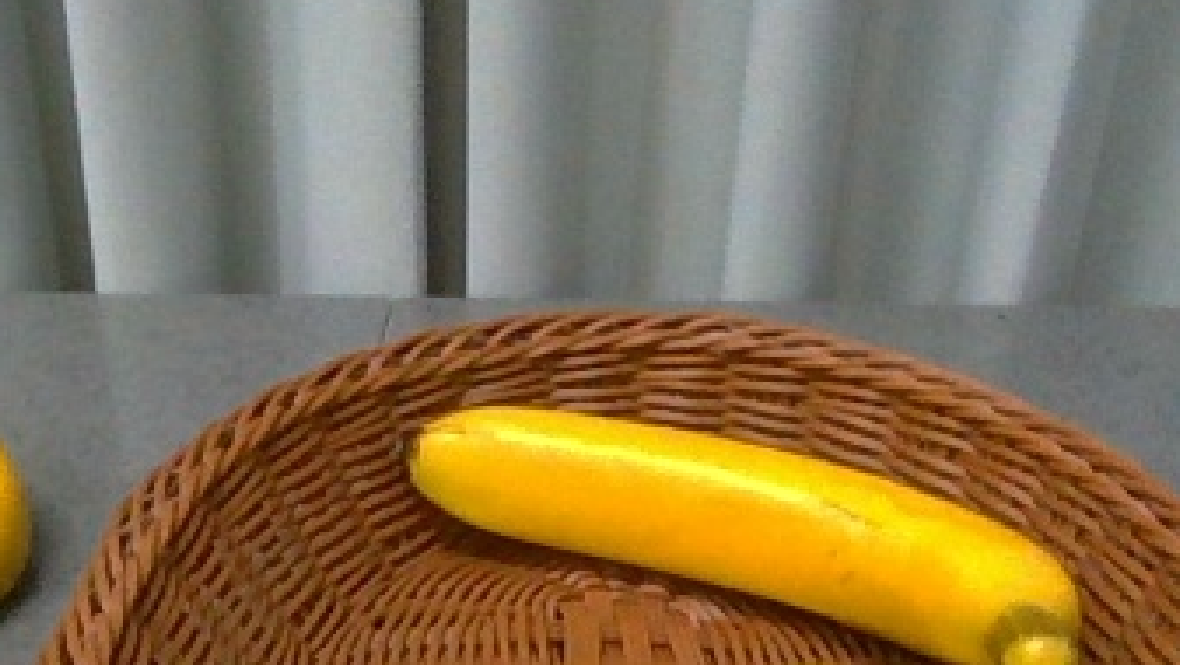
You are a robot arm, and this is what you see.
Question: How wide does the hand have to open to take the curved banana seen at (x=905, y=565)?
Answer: 3.9 cm

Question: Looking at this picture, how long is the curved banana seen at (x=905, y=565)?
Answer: 17.5 cm

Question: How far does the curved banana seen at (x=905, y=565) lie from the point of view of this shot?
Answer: 34.4 cm

